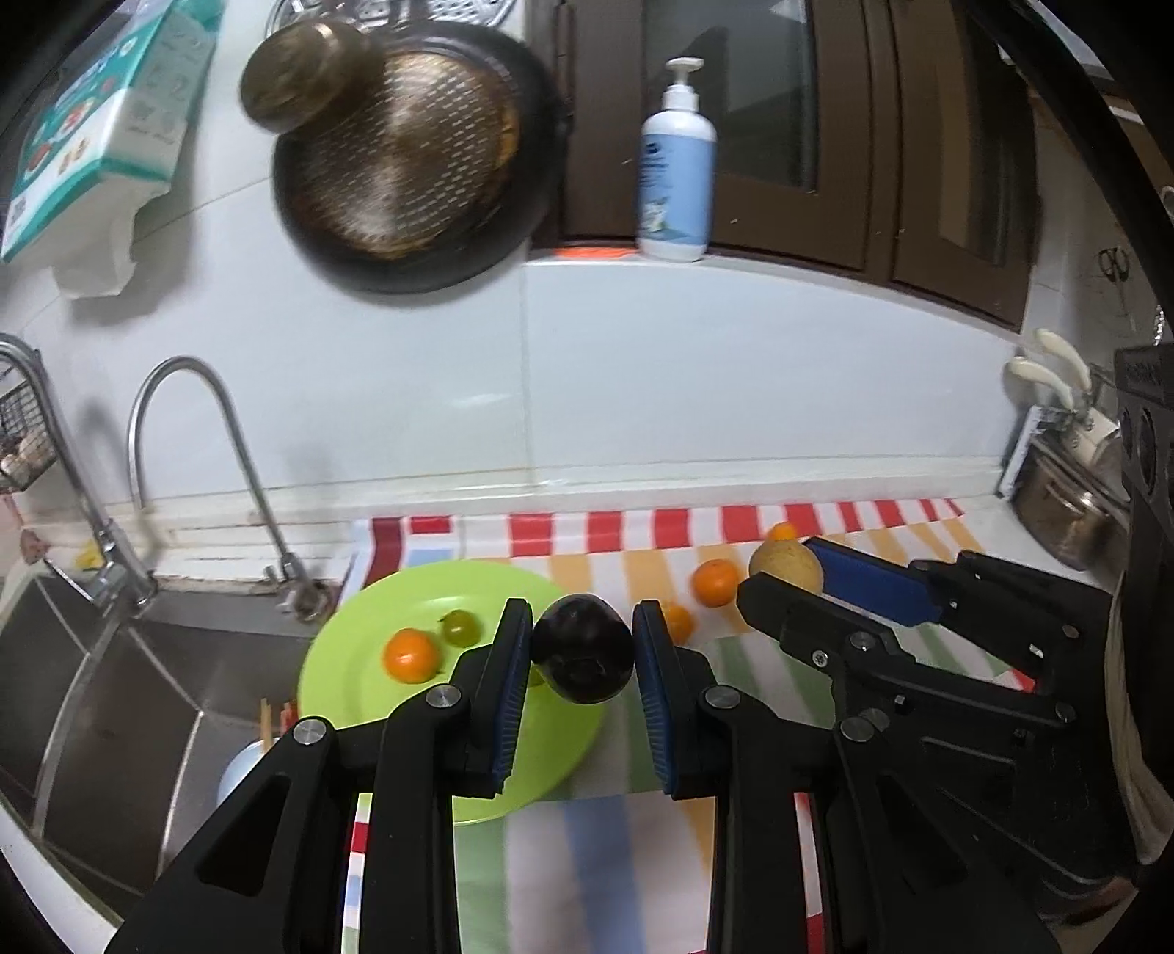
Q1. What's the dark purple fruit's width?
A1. 1.0 inches

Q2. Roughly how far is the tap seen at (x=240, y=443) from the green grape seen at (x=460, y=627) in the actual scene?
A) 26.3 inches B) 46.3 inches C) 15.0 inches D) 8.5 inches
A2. D

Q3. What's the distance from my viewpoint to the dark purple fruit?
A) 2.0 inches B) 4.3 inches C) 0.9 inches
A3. B

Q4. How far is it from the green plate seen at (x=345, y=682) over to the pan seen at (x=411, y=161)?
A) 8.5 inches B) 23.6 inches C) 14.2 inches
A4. C

